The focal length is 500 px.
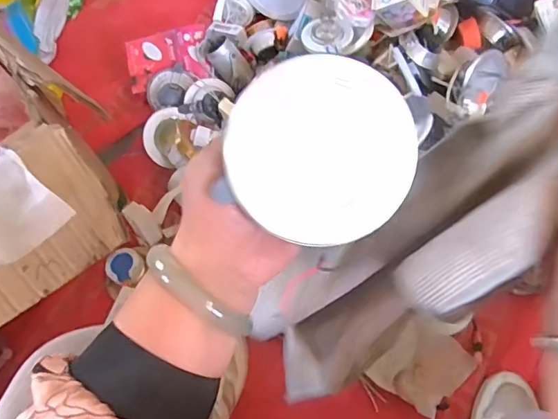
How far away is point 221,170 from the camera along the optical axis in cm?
25.6

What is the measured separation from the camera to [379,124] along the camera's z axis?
260 mm

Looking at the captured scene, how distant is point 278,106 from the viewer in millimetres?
253

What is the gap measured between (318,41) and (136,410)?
70.8 centimetres

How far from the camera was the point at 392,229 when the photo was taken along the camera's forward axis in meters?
0.307

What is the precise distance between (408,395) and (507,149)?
552 mm

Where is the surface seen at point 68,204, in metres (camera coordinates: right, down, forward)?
(-0.229, -0.006, 0.561)

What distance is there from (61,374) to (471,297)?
0.701ft

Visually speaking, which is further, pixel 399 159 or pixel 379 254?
pixel 379 254

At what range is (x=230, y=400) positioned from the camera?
0.754 metres

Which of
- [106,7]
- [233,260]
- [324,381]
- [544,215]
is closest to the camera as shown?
[544,215]

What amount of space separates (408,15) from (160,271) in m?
0.676

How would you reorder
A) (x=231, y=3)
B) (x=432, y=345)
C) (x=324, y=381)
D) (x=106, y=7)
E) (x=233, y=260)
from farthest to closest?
(x=106, y=7), (x=231, y=3), (x=432, y=345), (x=324, y=381), (x=233, y=260)

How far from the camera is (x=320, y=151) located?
10.39 inches

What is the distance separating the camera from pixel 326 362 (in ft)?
1.262

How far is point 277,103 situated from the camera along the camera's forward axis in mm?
253

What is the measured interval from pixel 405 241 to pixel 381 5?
2.025 ft

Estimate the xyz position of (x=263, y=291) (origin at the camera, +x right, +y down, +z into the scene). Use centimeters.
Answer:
(-1.1, 5.9, 37.1)

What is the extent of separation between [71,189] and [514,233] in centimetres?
47.3

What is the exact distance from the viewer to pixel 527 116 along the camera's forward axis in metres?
0.254

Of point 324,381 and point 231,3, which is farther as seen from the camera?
point 231,3

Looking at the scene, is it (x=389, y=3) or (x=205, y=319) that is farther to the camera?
(x=389, y=3)

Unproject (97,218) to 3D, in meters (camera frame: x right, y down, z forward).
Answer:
(-0.205, 0.009, 0.583)
